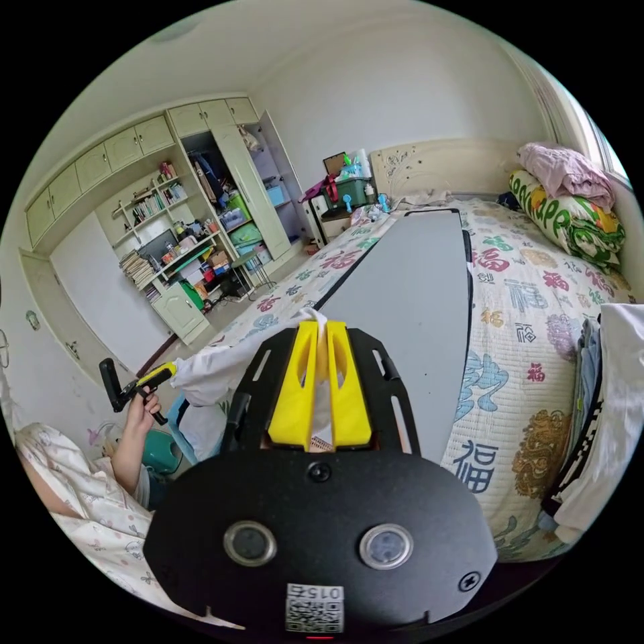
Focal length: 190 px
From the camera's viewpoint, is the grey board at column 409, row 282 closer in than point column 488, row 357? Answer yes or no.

no

